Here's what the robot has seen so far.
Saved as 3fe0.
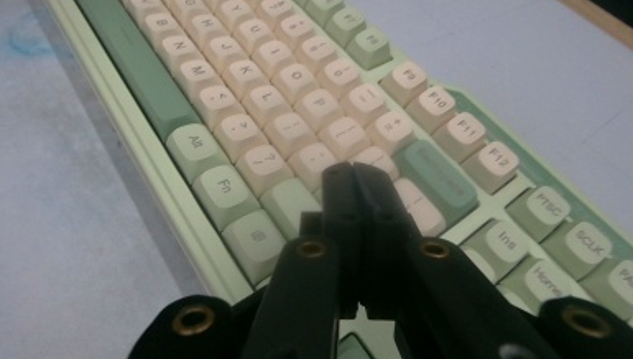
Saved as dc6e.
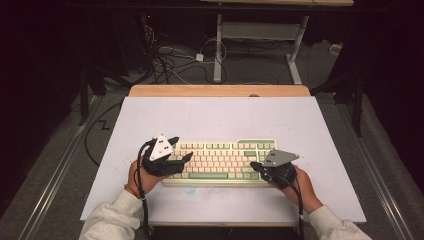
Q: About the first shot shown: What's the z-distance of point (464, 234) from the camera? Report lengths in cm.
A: 13.9
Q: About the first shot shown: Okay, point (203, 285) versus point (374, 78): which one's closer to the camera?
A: point (203, 285)
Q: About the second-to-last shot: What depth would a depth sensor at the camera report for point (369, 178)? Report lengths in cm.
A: 9.8
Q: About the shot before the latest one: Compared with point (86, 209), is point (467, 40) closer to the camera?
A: No
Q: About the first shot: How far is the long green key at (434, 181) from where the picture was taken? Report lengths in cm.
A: 14.2
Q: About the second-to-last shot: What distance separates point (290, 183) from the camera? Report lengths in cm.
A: 13.6
